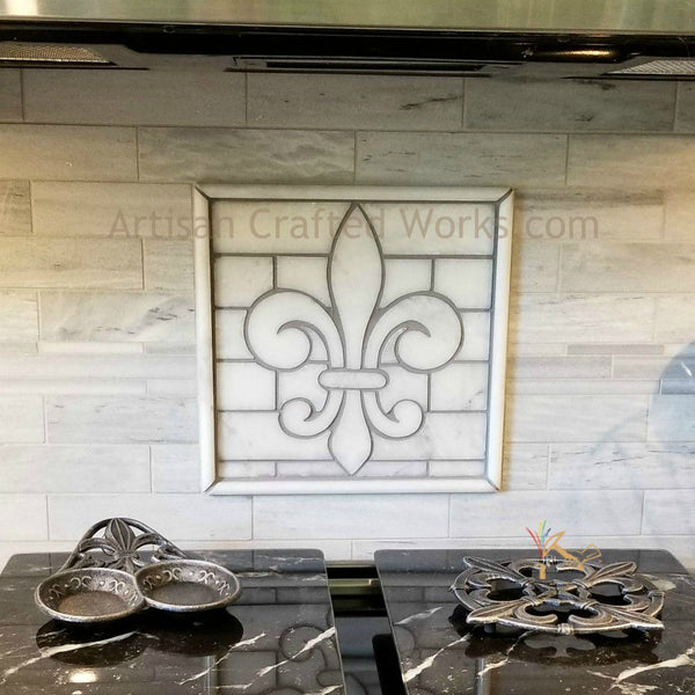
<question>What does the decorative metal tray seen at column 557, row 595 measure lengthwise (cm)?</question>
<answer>Around 25 centimetres, longest side.</answer>
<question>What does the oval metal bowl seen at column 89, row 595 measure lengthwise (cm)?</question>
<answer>Around 12 centimetres, longest side.</answer>
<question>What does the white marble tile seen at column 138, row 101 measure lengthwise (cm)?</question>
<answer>Around 27 centimetres, longest side.</answer>
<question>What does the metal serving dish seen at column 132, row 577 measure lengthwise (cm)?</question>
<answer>Around 23 centimetres, longest side.</answer>
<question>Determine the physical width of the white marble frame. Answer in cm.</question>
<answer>I'd put it at 41 centimetres.</answer>
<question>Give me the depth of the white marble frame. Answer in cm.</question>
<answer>It's 166 centimetres away.</answer>
